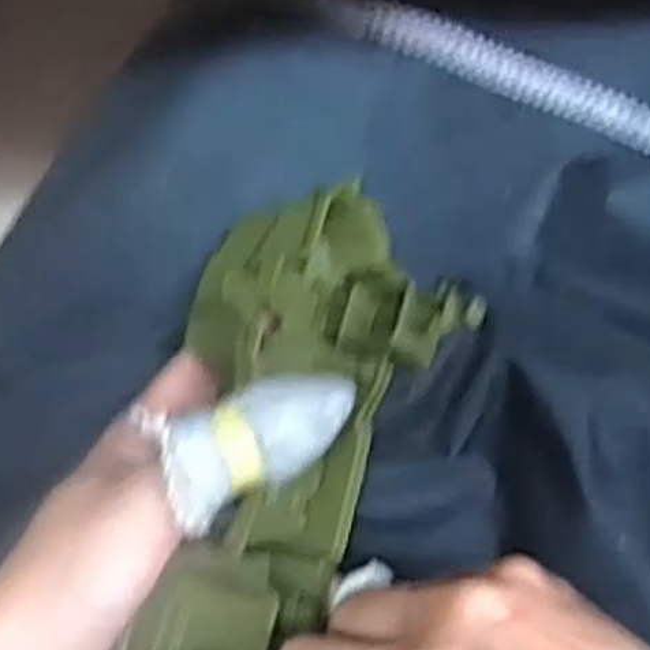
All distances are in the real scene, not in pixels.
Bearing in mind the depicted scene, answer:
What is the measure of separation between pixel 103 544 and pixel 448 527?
0.131 meters

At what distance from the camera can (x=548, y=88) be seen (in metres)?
0.372

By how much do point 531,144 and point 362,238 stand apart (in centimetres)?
8.5

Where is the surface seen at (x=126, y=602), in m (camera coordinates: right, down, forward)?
(-0.050, 0.070, 0.266)

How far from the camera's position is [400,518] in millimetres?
353

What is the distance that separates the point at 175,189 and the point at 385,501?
0.405 feet

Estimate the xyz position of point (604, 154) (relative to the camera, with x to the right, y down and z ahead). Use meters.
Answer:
(0.098, -0.060, 0.380)

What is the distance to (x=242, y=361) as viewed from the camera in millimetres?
280

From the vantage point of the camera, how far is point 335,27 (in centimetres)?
34.8

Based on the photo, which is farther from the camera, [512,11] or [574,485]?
[512,11]

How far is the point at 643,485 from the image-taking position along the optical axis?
326 mm

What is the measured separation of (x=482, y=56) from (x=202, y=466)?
0.181 m

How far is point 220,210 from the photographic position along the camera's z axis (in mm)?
343

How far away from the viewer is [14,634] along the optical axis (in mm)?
261

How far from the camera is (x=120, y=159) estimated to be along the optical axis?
1.172ft

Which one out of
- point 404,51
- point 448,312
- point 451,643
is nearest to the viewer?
point 451,643

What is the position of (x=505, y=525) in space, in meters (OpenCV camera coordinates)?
(0.059, 0.065, 0.347)

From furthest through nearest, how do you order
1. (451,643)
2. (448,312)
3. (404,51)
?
(404,51)
(448,312)
(451,643)

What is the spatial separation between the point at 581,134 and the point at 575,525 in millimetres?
141

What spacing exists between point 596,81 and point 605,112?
0.44 inches

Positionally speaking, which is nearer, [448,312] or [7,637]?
[7,637]

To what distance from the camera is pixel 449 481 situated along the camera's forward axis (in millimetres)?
351
